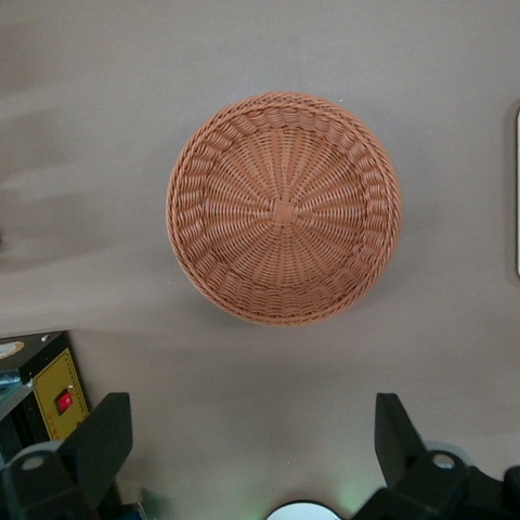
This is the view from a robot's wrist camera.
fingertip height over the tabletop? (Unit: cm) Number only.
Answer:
43.3
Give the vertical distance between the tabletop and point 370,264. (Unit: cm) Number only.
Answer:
4.4
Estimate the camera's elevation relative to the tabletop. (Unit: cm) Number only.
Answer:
57.6
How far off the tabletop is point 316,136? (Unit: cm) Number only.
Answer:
1.6
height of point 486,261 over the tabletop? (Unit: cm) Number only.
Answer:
0.0
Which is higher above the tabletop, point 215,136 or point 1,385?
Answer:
point 1,385
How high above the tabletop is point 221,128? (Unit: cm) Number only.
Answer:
4.9
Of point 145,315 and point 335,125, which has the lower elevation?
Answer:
point 145,315
